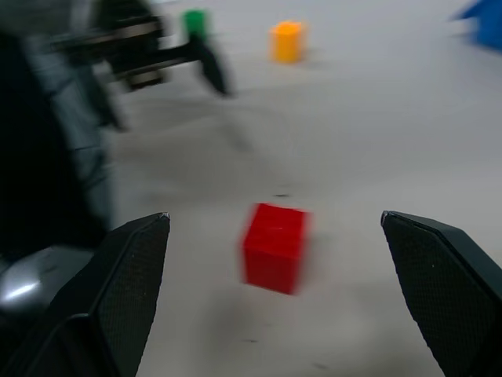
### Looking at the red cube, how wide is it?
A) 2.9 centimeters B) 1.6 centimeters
A

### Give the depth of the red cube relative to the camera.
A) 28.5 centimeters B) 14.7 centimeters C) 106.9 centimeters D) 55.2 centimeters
B

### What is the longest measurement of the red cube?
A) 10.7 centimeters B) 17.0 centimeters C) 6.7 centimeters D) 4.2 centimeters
D

